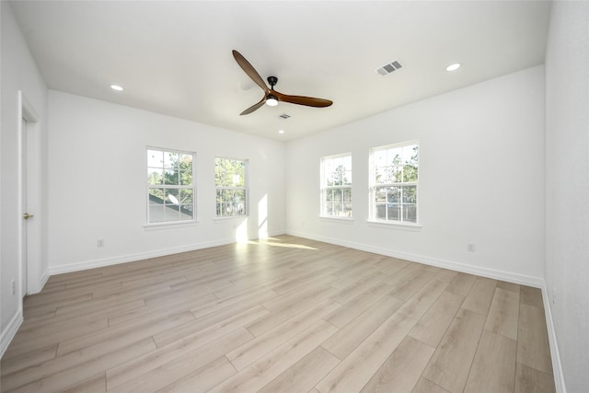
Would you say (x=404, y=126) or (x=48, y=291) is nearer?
(x=48, y=291)

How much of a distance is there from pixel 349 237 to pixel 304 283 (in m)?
2.16

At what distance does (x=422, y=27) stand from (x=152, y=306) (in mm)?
3854

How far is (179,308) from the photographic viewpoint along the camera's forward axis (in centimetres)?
219

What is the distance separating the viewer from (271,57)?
94.7 inches

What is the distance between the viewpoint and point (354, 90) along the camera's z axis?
319cm

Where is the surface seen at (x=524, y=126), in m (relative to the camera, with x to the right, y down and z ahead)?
(2.89, -0.88, 2.69)

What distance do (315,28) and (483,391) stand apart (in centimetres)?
299

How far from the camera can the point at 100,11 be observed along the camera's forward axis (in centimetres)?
184

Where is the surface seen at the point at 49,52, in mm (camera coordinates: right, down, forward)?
(-2684, -1581, 2338)

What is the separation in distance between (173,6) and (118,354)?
2.77 meters

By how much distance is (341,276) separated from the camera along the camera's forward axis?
9.84 feet

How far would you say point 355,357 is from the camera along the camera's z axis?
1.51 m

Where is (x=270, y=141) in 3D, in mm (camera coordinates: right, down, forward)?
(-670, -1518, 5871)

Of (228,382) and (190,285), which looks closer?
(228,382)

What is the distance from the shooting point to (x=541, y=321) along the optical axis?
75.8 inches

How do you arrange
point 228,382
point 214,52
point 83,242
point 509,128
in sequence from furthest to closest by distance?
1. point 83,242
2. point 509,128
3. point 214,52
4. point 228,382

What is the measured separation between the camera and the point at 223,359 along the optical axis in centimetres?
150

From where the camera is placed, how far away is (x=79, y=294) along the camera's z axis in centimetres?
252

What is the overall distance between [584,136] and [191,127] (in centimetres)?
507

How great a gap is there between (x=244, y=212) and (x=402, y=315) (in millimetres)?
4225

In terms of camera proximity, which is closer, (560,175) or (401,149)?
(560,175)

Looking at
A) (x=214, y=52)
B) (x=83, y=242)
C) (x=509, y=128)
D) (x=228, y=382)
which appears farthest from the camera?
(x=83, y=242)
